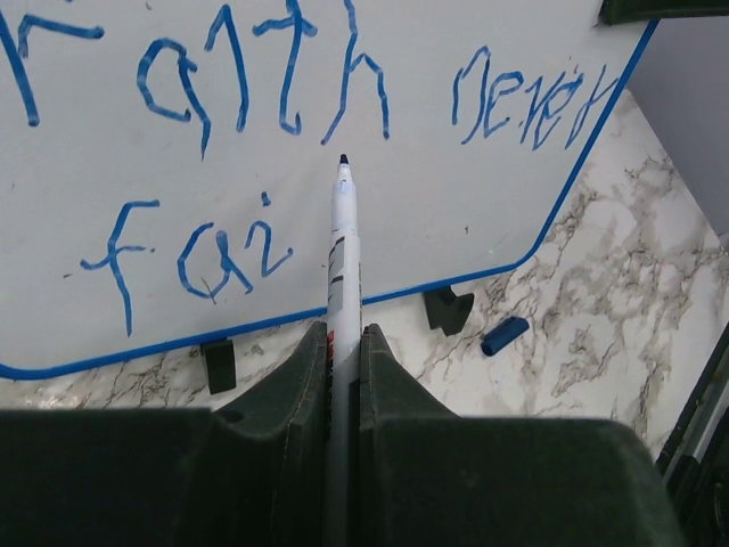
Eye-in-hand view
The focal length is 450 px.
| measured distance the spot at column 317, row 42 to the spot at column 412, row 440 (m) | 0.149 |
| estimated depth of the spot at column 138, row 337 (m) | 0.196 |
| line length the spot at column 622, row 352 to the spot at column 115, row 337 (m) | 0.384 |
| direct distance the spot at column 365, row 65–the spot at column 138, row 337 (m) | 0.149 |
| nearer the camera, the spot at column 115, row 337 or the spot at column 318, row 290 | spot at column 115, row 337 |
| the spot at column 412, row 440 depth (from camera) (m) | 0.034 |
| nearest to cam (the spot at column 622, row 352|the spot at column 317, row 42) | spot at column 317, row 42 |
